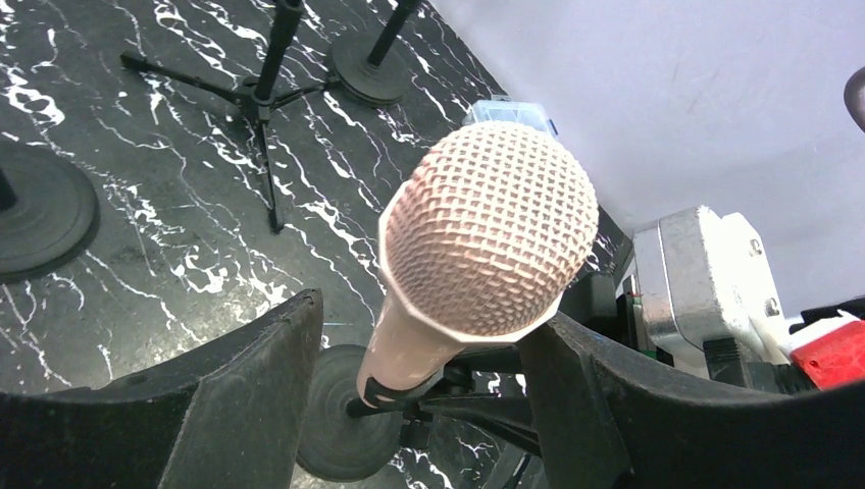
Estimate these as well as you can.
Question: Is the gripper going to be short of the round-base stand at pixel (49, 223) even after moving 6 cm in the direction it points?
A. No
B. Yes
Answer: B

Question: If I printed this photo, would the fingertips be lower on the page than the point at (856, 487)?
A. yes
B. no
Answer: B

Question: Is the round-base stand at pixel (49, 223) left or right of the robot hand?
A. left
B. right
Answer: A

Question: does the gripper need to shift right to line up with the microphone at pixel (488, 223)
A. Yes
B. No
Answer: A

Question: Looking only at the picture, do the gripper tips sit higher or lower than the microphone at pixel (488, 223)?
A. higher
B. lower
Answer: B

